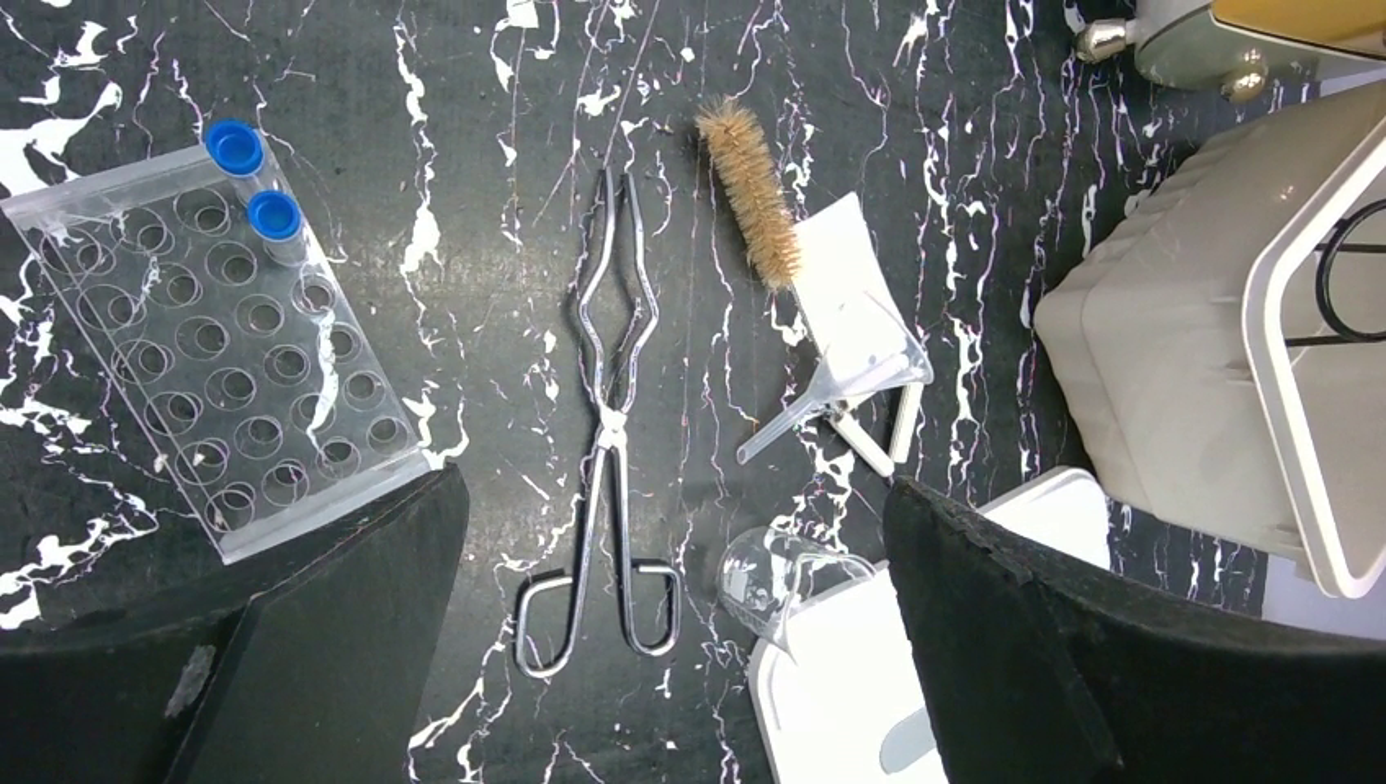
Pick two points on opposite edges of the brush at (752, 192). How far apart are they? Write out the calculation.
Physical size ≈ 2.5 cm
Endpoints: (730, 201), (778, 182)
Size in the image = √((778 − 730)² + (201 − 182)²) = 52 px
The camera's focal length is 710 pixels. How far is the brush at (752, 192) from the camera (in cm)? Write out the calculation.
Distance from the camera = focal length × physical size / size in the image = 710 × 2.5 / 52 = 34.1 cm
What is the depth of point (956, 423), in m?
0.438
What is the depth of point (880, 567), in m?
0.410
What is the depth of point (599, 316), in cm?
33.0
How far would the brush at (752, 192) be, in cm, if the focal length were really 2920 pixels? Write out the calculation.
Distance from the camera = focal length × physical size / size in the image = 2920 × 2.5 / 52 = 140.4 cm
